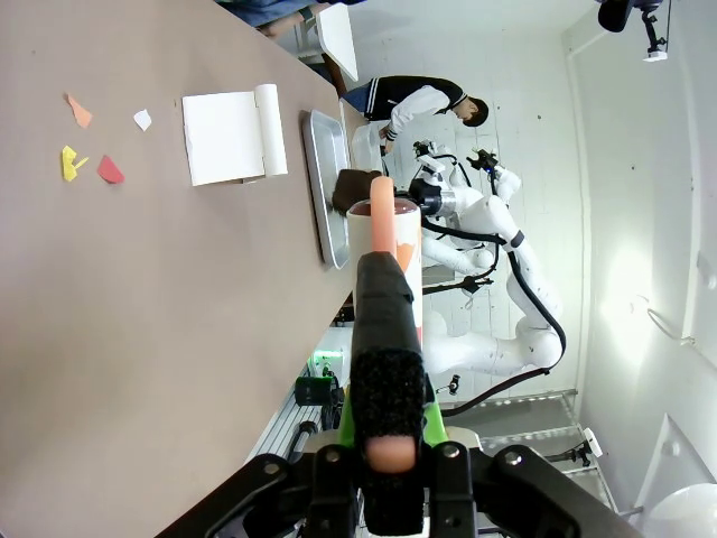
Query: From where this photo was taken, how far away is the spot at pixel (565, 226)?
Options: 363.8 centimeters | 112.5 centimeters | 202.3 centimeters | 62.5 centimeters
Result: 363.8 centimeters
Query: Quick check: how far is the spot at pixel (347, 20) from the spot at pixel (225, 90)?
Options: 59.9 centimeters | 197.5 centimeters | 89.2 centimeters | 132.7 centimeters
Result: 132.7 centimeters
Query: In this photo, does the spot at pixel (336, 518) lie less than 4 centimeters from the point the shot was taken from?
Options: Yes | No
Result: No
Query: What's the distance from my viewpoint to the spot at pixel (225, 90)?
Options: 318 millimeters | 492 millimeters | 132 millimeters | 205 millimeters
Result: 492 millimeters
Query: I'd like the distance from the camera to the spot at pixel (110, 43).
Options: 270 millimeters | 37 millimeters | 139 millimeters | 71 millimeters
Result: 270 millimeters
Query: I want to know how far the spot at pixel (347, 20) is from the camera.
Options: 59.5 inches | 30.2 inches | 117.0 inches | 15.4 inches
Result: 59.5 inches
